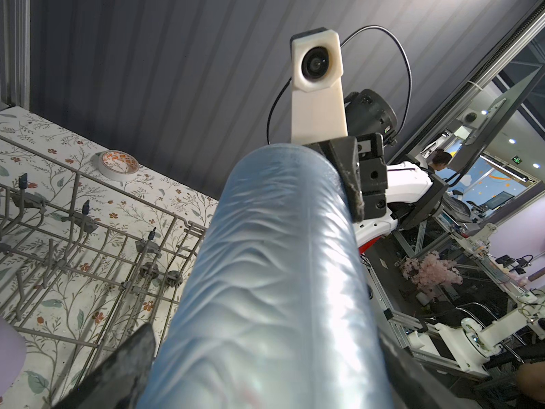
> quick q: pixel 232,289 under 20 centimetres from the cam? Yes or no?
yes
> Camera-to-pixel 512,36 range in cm? A rough figure will do. Don't use digits.
fifty-nine centimetres
> Quick check: how far is pixel 130,363 from pixel 512,36 in cm? A rough figure will do. Don't use digits.
ninety-two centimetres
> What's the depth to pixel 508,100 in cm? A rough figure will do. Don't use digits.
fifty-seven centimetres
